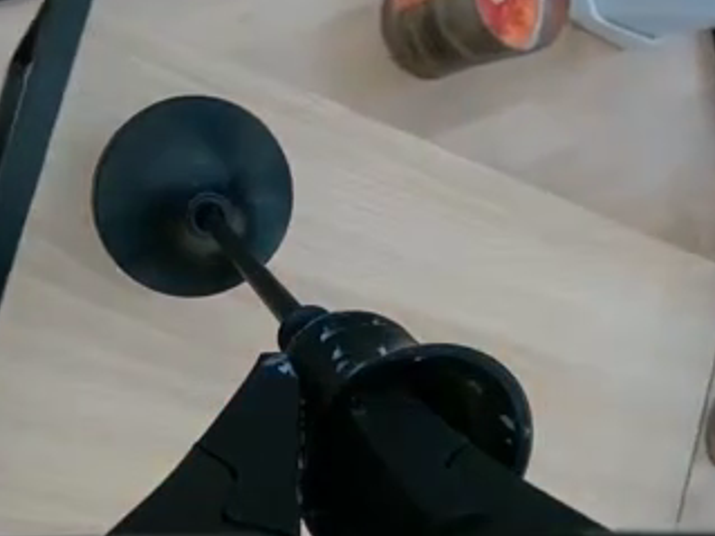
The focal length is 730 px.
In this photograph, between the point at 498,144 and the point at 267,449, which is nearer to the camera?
the point at 267,449

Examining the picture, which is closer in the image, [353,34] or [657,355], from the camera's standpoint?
[657,355]

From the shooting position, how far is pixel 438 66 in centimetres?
49.6

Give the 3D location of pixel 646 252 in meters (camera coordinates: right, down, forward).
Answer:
(0.154, -0.009, 0.426)

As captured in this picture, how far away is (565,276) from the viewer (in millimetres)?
395

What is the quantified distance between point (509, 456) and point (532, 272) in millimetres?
292

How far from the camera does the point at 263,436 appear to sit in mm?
77

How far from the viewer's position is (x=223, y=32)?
44.0 cm

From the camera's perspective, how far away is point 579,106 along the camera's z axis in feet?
1.982

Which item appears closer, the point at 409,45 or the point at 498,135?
the point at 409,45

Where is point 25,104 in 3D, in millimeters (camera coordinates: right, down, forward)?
(-107, -53, 219)

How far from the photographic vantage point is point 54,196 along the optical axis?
251 mm

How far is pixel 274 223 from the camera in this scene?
241 millimetres

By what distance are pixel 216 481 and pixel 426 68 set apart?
46.8 cm

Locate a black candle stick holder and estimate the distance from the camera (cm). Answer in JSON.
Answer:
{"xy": [189, 196], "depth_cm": 21.8}

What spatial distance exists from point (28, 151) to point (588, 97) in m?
0.492

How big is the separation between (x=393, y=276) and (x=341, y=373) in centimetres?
24.2

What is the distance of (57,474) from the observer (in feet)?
0.849
